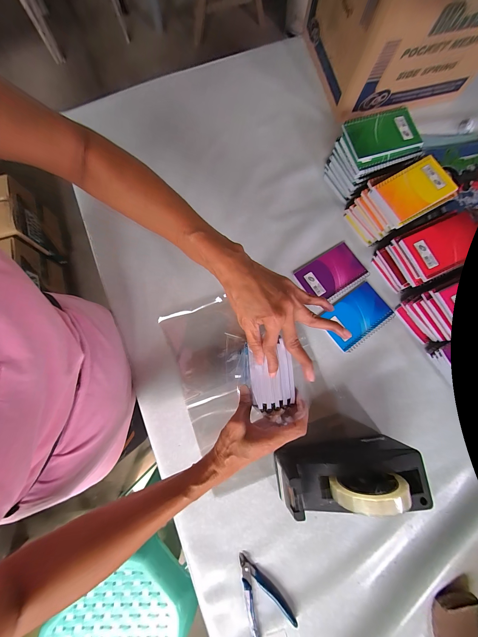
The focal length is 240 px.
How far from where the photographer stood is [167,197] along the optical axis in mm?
270

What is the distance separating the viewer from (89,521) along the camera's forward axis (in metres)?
0.269

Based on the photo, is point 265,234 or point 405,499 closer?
point 405,499

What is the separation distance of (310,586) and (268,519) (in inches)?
4.67

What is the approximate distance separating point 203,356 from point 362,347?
1.005 feet

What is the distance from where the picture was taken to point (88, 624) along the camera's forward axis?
573 mm

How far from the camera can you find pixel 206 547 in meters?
0.397

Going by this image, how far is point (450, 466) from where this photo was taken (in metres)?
0.432

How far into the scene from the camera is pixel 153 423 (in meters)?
0.434

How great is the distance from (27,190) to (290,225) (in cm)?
121.7

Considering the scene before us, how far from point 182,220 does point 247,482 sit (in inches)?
16.71

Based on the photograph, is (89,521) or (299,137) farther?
(299,137)

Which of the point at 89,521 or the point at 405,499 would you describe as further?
the point at 405,499

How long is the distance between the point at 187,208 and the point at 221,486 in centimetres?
43.9

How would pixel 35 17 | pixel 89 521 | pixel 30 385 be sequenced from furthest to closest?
pixel 35 17 → pixel 89 521 → pixel 30 385

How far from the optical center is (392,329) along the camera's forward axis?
0.479 meters

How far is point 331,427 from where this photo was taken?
17.71 inches

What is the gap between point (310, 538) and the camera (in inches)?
16.03

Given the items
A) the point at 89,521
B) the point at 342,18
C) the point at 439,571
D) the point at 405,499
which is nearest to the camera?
the point at 89,521

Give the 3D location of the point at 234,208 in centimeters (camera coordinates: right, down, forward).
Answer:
(-1.0, -23.6, 52.3)

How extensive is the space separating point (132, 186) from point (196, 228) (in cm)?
7.6

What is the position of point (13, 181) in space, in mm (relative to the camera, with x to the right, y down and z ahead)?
(-937, -570, 1010)

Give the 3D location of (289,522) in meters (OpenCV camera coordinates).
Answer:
(0.085, 0.343, 0.409)
